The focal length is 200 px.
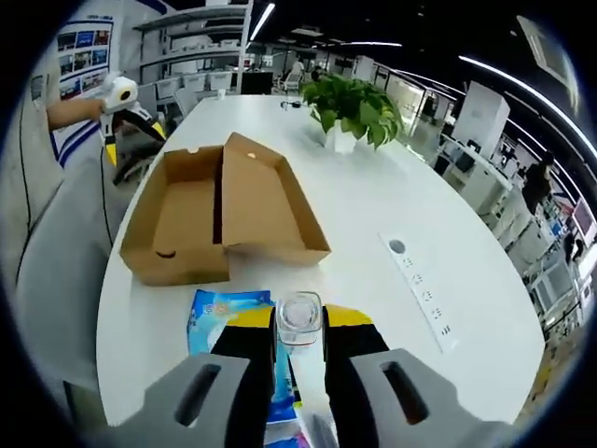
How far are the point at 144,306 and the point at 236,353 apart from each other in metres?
0.28

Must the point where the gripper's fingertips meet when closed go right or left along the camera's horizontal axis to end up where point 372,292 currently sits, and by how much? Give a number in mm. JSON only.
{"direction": "right", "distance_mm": 111}

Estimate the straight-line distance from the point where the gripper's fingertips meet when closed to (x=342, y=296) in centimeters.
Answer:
18.3

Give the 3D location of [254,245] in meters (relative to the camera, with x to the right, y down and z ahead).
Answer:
(-0.052, 0.029, 0.219)

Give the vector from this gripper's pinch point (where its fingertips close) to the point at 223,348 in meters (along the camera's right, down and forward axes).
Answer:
(-0.041, -0.005, -0.066)

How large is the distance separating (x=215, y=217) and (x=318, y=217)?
0.21 m

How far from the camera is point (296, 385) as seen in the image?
0.594 ft

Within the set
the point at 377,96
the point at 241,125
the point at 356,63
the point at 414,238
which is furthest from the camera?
the point at 356,63

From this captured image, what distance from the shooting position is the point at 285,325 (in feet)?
0.32

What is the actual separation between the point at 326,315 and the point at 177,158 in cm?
45.6

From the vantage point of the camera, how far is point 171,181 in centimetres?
40.8

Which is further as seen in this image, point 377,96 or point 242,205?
point 377,96

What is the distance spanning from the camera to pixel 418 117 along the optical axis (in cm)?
453.2

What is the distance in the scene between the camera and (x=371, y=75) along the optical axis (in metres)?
4.80

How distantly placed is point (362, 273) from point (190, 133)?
0.81 meters

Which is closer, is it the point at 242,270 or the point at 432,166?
the point at 242,270

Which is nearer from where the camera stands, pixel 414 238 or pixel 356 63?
pixel 414 238

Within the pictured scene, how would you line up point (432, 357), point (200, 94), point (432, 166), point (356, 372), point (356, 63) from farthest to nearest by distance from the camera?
point (356, 63) → point (432, 166) → point (200, 94) → point (432, 357) → point (356, 372)

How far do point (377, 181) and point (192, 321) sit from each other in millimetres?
583

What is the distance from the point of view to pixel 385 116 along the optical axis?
52.1 cm

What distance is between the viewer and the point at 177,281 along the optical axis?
0.24m

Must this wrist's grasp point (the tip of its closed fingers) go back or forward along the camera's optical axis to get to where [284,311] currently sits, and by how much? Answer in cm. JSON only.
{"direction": "back", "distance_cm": 2.0}

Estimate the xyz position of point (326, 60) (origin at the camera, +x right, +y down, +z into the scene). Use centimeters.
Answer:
(88.6, -517.3, 474.9)

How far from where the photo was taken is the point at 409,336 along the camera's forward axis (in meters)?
0.24

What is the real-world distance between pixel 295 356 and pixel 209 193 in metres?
0.37

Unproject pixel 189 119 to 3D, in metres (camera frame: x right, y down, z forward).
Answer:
(-0.583, -0.539, 0.826)

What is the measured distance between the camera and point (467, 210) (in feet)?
1.89
